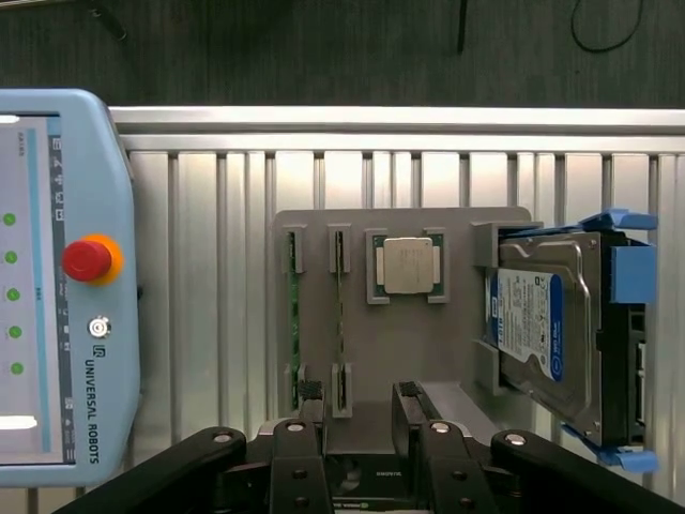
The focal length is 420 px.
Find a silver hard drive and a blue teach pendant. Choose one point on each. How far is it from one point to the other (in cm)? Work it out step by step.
Silver hard drive: pixel (545, 331), depth ≈ 24.0 cm
Blue teach pendant: pixel (63, 290), depth ≈ 30.9 cm
Offset across the image ≈ 32.3 cm
Depth offset = 30.9 − 24.0 = 6.9 cm
Distance = √(offset across the image² + depth offset²) = √(32.3² + 6.9²) = 33.0 cm
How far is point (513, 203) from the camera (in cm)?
35.0
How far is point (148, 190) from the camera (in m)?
0.342
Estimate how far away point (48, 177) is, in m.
0.304
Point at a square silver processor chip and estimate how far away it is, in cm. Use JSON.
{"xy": [407, 265], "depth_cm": 32.6}
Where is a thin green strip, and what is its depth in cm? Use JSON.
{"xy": [340, 320], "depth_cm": 33.2}
